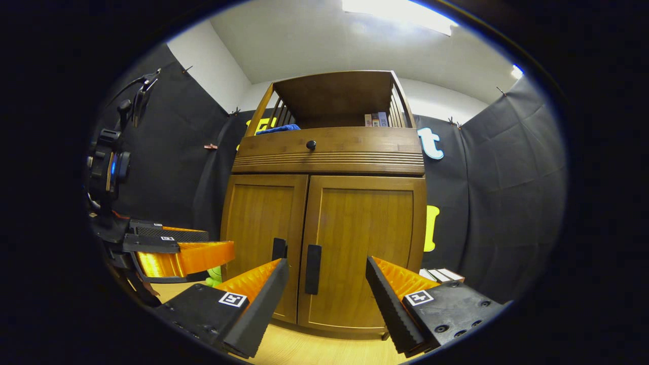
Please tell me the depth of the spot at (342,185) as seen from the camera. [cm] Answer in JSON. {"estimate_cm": 37.4}
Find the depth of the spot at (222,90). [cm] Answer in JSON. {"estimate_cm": 147.0}
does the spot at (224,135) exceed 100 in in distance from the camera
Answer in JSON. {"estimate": false}
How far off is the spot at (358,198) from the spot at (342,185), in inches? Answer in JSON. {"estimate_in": 2.0}
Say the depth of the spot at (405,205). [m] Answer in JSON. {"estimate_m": 0.326}
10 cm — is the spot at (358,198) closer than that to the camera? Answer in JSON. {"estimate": false}
